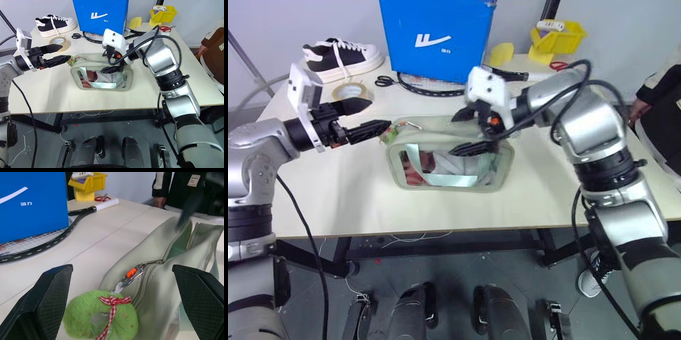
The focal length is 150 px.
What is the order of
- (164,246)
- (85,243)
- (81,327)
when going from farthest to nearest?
(85,243) > (164,246) > (81,327)

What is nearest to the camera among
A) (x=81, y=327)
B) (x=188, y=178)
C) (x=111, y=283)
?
(x=81, y=327)

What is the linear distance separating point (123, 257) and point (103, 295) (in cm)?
5.5

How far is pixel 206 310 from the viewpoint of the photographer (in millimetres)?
68

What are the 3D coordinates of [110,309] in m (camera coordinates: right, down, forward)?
(-0.002, 0.042, 0.117)

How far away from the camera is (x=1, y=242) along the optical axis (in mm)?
414

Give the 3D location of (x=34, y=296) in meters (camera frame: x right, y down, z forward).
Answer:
(-0.033, 0.017, 0.062)

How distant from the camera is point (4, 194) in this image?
36.9 cm

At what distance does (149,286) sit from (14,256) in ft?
1.205

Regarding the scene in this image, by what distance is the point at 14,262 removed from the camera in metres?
0.375

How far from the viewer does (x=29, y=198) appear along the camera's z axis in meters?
0.405

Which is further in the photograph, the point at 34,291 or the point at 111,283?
the point at 111,283

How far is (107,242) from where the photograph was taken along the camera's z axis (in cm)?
46.5

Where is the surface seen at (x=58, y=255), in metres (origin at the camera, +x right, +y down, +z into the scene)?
(-0.145, -0.002, 0.406)

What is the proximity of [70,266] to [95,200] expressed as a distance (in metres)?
0.776

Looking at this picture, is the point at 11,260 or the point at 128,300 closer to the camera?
the point at 128,300

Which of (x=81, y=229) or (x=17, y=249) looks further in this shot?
(x=81, y=229)

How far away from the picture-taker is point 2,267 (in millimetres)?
358

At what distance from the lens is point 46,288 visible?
6.6cm

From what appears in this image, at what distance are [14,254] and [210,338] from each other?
0.424 m

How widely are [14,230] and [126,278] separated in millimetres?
410

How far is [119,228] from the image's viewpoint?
0.545 m

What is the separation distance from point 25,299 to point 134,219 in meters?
0.609
